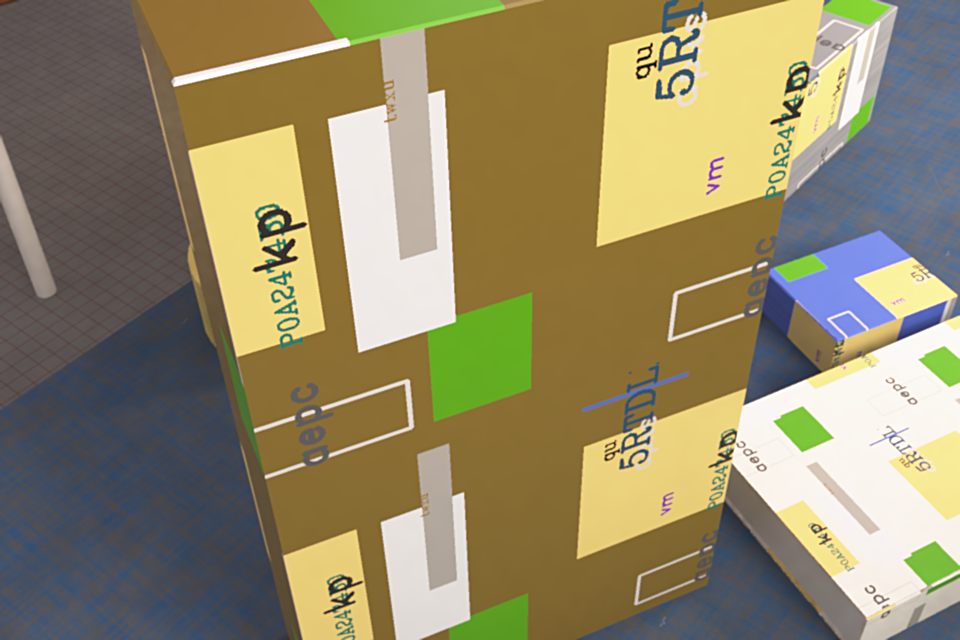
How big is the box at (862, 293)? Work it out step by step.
True span: about 9.0 cm
Edge pixels: (779, 328), (923, 268)
Apparent span = sqrt((923 - 779)^2 + (328 - 268)^2) = 156 px
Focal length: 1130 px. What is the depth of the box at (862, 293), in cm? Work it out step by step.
Distance from the camera = focal length * true span / apparent span = 1130 * 9.0 / 156 = 65.2 cm
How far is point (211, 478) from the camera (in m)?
0.59
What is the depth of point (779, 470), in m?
0.55
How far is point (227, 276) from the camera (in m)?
0.31
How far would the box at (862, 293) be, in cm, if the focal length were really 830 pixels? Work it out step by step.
Distance from the camera = focal length * true span / apparent span = 830 * 9.0 / 156 = 47.9 cm
